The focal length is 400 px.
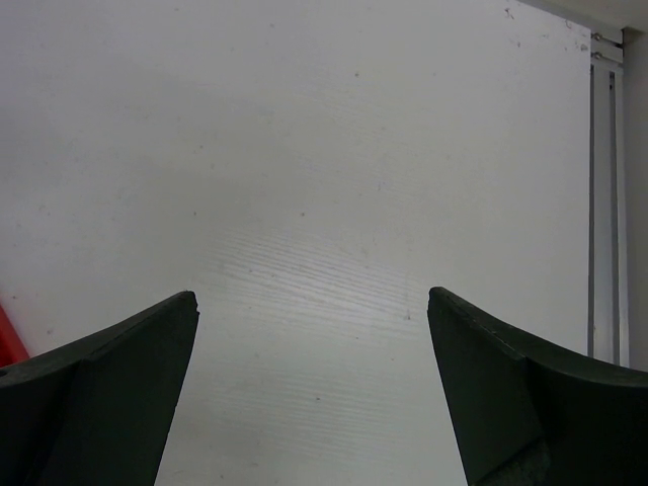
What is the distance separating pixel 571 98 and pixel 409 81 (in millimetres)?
193

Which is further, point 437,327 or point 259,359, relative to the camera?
point 259,359

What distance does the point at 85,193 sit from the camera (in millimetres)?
304

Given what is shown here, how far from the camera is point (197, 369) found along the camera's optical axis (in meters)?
0.292

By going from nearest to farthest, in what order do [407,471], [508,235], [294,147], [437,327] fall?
[437,327] → [407,471] → [294,147] → [508,235]

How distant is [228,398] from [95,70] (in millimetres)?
287

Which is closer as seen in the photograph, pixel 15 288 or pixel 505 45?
pixel 15 288

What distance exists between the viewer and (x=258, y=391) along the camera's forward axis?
0.297 m

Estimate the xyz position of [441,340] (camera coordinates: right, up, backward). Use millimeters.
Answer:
(38, -31, -131)

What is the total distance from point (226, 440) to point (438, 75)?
38.4cm

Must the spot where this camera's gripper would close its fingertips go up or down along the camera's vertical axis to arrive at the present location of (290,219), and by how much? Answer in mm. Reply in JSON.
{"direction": "up", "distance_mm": 41}

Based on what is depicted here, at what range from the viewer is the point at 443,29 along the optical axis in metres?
0.422

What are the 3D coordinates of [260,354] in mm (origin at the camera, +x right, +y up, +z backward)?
(-50, -83, -303)

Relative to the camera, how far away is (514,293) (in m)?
0.363

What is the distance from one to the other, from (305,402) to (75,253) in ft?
0.668

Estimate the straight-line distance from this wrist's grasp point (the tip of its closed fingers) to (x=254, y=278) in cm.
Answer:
17.5

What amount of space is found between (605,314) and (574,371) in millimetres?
395

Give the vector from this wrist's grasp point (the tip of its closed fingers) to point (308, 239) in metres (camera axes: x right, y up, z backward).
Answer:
(-0.010, 0.025, -0.184)

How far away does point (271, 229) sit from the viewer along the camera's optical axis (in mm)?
329

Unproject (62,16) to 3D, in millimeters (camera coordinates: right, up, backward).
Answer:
(-224, 194, -335)

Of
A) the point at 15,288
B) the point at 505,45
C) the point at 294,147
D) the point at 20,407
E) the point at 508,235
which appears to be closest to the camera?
the point at 20,407

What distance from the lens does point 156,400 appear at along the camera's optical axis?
0.113 metres

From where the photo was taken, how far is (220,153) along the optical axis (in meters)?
0.335

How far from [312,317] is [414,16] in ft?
1.085

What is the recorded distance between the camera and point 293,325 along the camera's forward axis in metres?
0.314

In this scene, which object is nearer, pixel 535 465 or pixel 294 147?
pixel 535 465

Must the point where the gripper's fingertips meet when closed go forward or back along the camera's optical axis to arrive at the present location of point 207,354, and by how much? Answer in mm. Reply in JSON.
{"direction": "forward", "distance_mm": 146}
